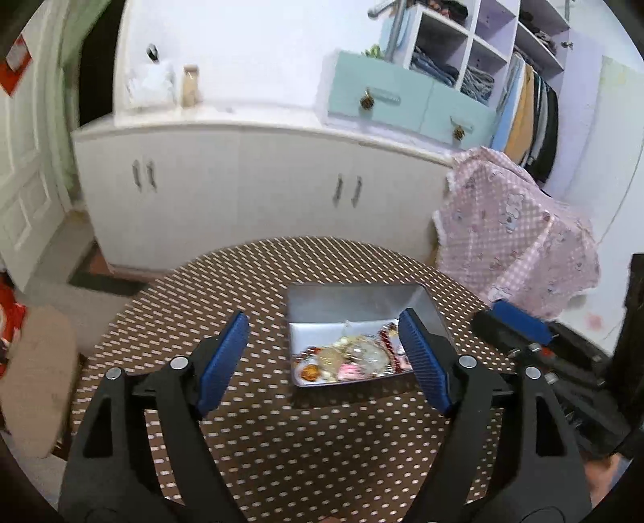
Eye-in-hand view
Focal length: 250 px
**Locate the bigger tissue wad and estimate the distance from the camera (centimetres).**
I don't see the bigger tissue wad anywhere in the frame.

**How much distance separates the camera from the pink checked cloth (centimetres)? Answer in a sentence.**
The depth at the pink checked cloth is 63.1 cm.

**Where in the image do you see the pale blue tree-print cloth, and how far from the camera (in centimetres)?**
I can't see the pale blue tree-print cloth here.

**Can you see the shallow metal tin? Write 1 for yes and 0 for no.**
1

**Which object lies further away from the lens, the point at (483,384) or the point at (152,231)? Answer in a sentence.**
Of the two, the point at (483,384) and the point at (152,231), the farther is the point at (152,231).

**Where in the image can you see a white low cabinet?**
(250,181)

